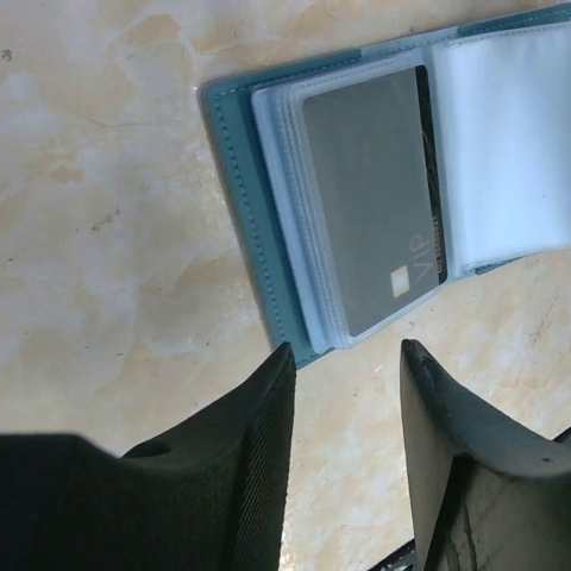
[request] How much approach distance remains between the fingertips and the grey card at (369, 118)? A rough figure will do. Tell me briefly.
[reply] Roughly 77 millimetres ahead of the tips.
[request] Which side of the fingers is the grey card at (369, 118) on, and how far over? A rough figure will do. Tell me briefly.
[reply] It comes to 6 millimetres right.
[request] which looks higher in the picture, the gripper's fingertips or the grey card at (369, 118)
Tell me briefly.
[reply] The grey card at (369, 118) is higher in the picture.
